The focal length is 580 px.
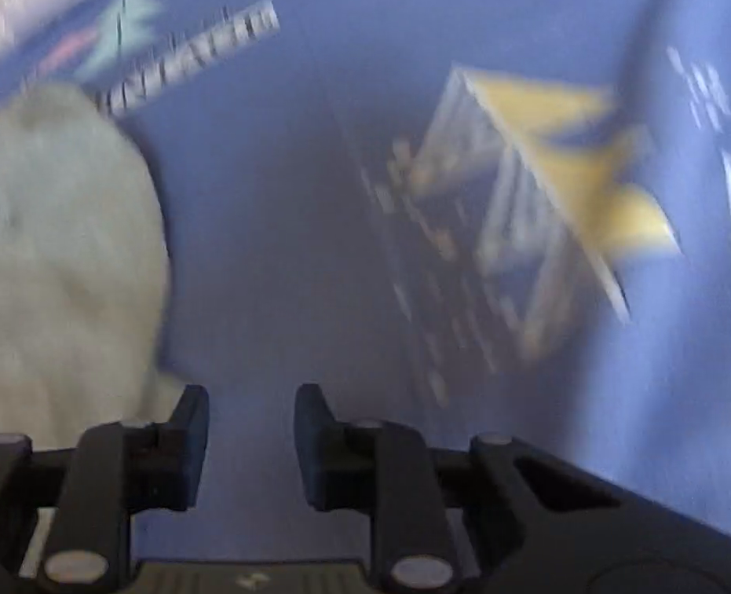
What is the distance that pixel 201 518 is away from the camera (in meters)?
0.172

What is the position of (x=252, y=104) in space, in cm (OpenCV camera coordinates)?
(-5.9, -10.3, 29.8)

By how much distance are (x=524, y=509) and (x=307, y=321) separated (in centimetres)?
13.9

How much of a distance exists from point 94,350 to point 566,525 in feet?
0.624

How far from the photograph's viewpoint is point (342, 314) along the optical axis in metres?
0.200

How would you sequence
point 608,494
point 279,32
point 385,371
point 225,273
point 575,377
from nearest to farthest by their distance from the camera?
point 608,494 → point 575,377 → point 385,371 → point 225,273 → point 279,32

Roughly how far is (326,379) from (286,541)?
0.175ft

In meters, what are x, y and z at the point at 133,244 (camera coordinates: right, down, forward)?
(-0.102, -0.023, 0.244)

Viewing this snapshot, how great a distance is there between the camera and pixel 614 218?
0.178 metres

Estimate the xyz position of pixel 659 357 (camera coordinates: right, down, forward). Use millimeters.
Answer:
(83, 17, 149)

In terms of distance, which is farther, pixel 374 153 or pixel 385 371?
pixel 374 153

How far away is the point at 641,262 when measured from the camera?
166 mm

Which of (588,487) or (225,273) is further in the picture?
(225,273)

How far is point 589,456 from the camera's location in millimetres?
141

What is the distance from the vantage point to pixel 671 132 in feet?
0.614

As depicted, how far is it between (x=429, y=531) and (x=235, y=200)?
21.2 centimetres

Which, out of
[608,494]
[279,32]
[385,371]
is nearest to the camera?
[608,494]

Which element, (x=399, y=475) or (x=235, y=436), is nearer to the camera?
(x=399, y=475)

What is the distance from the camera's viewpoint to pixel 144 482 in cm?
8.9

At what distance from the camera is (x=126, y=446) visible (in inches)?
3.49

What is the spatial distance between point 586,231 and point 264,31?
25.8 cm

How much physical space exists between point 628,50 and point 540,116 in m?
0.056

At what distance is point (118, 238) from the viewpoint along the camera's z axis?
0.809ft
